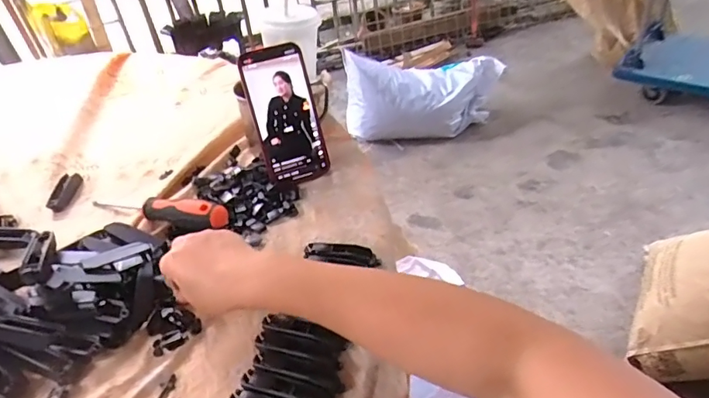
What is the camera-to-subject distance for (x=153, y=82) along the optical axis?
2.611 feet

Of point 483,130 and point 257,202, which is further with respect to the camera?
point 483,130

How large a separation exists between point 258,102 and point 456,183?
1.051 metres

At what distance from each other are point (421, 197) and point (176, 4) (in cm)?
126.8

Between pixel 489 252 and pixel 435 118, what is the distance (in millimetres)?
485

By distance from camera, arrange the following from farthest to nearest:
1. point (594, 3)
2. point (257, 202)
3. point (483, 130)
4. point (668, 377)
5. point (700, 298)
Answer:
point (483, 130)
point (594, 3)
point (668, 377)
point (700, 298)
point (257, 202)

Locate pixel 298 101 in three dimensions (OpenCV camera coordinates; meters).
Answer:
(-0.065, -0.113, 0.548)

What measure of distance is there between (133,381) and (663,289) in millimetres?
1008

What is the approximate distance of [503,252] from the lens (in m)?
1.316

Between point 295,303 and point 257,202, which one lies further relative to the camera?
point 257,202

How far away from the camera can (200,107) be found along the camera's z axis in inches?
28.25

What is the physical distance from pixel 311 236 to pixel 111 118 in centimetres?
41.9

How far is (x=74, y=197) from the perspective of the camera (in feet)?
1.893

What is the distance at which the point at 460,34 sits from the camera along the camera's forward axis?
181.2 cm

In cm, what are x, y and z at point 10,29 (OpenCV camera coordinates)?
(-124.6, -61.3, 168.0)

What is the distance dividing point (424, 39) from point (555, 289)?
1.102 meters

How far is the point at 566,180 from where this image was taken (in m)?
1.405

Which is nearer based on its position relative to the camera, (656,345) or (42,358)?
(42,358)

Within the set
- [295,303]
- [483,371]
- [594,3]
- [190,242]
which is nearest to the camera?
[483,371]

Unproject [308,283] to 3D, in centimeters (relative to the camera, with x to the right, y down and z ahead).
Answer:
(-3.6, 6.5, 36.0)

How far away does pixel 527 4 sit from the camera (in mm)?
1665

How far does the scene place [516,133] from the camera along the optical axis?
1.510 metres

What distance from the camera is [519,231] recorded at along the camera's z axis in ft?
4.459
